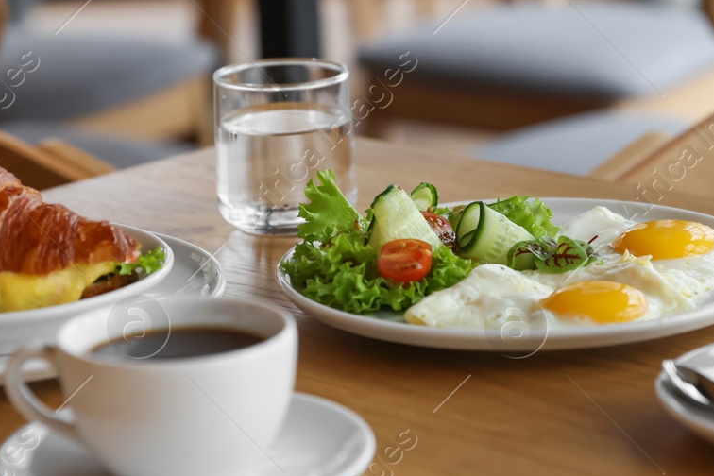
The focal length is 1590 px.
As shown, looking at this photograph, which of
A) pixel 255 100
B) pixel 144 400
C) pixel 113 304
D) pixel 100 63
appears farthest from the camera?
pixel 100 63

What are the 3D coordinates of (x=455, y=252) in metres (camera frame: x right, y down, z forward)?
(0.05, 0.01, 0.80)

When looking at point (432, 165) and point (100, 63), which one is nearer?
point (432, 165)

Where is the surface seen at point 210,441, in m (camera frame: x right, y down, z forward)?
(-0.05, 0.07, 0.56)

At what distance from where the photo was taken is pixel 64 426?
586mm

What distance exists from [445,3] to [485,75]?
8.80 feet

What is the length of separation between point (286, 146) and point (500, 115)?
4.55 ft

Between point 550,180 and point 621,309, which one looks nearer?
point 621,309

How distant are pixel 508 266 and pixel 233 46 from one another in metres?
2.61

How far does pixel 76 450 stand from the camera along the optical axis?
0.62 m

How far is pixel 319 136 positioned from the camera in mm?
941

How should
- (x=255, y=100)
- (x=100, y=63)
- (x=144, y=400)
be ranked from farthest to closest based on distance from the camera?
1. (x=100, y=63)
2. (x=255, y=100)
3. (x=144, y=400)

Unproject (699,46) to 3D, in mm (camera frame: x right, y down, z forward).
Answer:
(487, -272, 2264)

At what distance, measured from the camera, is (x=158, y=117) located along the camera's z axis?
7.81 feet

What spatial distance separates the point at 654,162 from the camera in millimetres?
1150

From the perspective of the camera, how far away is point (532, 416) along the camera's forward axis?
672 mm

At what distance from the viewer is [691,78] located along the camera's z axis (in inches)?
86.9

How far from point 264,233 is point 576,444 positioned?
0.33 m

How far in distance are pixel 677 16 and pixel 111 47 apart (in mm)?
857

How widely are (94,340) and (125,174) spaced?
0.45 meters

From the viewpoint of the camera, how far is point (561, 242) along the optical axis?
77 centimetres

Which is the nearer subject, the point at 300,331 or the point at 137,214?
the point at 300,331

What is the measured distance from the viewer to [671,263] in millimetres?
777
